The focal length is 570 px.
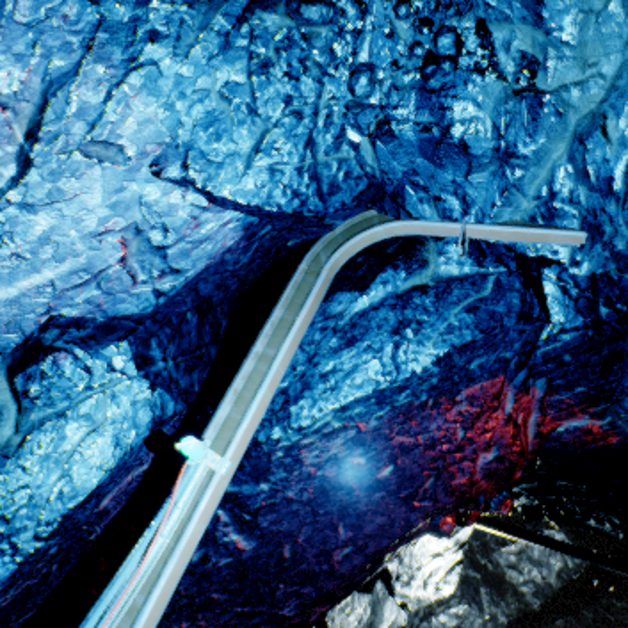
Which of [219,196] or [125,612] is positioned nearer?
[125,612]

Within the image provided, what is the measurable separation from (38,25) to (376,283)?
219 centimetres

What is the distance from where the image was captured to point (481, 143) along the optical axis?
310 cm

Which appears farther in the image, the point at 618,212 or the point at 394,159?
the point at 394,159

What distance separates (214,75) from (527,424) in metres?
3.15

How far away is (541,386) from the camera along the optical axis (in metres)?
3.91

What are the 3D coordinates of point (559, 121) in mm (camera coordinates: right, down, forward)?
(1340, -1047, 2823)

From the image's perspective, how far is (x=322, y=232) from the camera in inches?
148

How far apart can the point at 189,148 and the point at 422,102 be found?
131cm

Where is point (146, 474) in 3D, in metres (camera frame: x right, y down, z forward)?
(-0.90, 0.87, 3.64)

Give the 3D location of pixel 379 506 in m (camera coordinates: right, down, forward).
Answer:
(0.48, 1.26, 4.06)

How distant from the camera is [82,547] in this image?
3.56 metres

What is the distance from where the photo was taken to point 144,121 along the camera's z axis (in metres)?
2.97

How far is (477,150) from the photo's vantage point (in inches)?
123

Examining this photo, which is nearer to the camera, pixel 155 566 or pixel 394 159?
pixel 155 566

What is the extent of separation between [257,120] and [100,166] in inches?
32.2

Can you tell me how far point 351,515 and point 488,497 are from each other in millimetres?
1158

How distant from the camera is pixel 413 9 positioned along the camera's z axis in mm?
2735

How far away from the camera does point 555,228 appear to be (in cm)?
324

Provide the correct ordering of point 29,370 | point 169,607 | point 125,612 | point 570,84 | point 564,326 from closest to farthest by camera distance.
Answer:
point 570,84, point 125,612, point 29,370, point 564,326, point 169,607

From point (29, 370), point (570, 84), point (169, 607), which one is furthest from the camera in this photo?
point (169, 607)

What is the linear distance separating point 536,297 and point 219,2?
2.56 meters

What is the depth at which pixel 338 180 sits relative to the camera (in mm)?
3485
